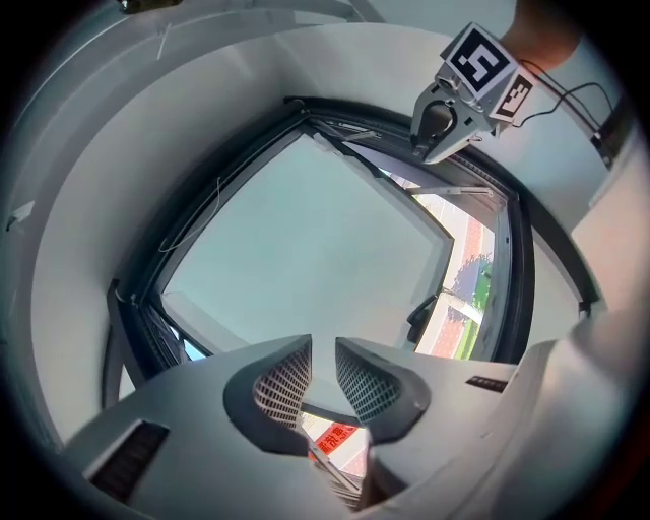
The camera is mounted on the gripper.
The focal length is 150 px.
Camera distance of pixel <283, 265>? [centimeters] 42.5 cm
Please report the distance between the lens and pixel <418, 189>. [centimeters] 49.1 cm
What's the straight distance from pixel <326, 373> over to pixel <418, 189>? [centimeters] 69.5 cm
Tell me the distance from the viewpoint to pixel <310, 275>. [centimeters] 43.5 cm
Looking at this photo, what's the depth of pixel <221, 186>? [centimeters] 35.1 cm
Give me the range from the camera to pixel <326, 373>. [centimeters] 39.1 cm
